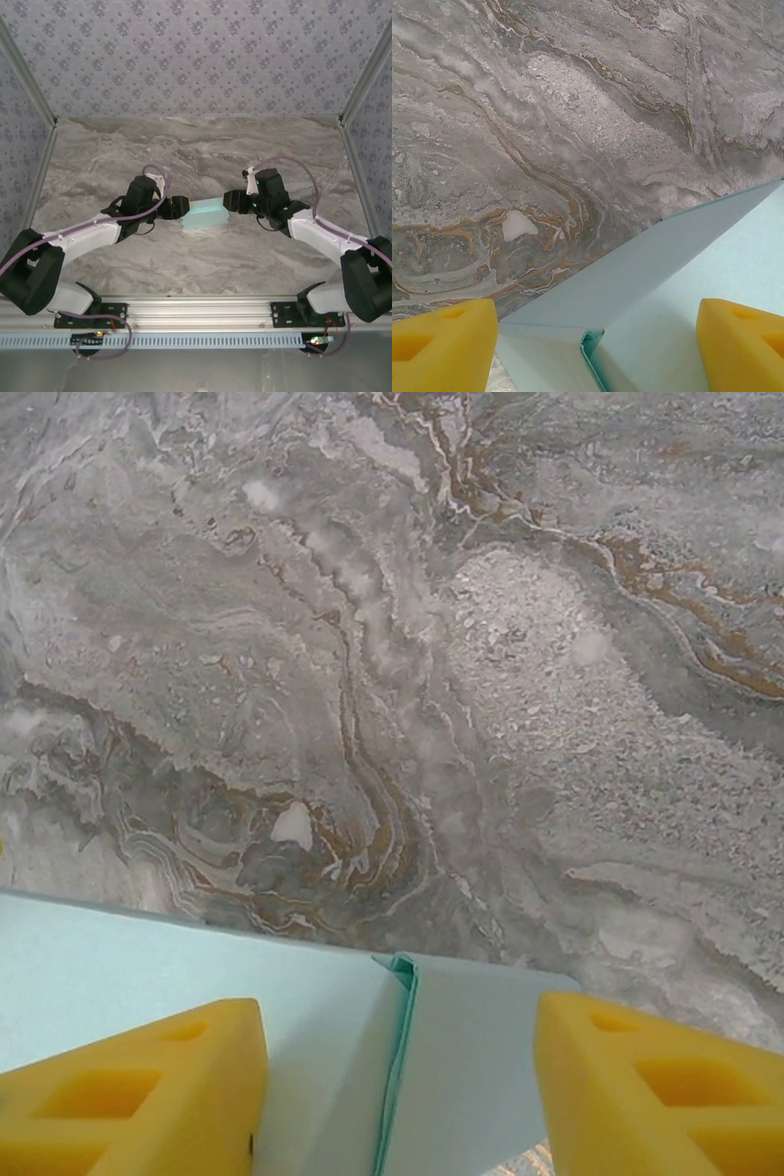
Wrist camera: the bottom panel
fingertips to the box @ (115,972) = 62 mm.
